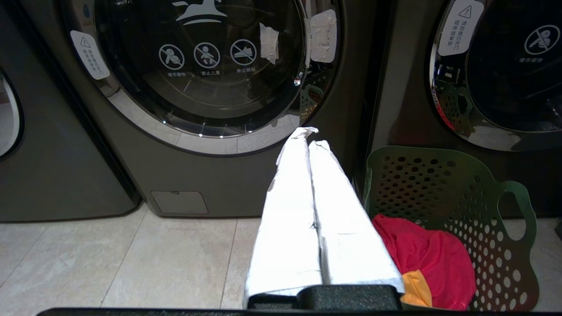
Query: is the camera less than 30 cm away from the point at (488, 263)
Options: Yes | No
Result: No
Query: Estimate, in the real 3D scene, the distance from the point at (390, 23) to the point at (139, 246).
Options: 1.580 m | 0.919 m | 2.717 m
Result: 0.919 m
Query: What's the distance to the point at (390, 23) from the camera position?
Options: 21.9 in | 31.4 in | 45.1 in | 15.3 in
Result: 21.9 in
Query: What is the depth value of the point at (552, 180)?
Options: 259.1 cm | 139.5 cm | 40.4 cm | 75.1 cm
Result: 75.1 cm
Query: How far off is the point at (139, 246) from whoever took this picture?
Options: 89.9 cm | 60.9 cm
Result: 89.9 cm
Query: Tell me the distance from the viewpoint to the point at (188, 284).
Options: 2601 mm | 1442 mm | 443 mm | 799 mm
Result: 799 mm
